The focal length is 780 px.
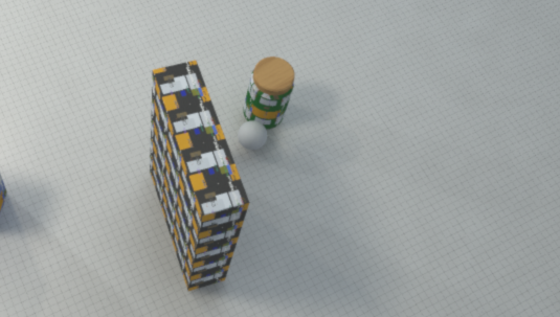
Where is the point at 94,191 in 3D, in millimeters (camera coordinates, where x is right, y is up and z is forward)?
(-260, -47, 1079)

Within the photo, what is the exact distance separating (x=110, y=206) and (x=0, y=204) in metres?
0.148

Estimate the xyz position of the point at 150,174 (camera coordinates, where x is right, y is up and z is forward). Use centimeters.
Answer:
(-18.5, -2.3, 110.5)

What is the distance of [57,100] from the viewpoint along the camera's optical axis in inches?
44.62

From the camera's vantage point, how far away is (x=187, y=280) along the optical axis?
1.016 m

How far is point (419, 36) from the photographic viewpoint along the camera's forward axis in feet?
4.243

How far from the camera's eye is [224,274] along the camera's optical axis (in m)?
1.027

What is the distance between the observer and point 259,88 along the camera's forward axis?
1.078 metres

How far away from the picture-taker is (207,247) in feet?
2.961

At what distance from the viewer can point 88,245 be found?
1.044m

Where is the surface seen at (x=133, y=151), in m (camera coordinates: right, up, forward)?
(-0.212, 0.010, 1.117)

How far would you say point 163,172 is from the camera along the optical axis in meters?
0.982

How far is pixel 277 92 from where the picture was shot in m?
1.074
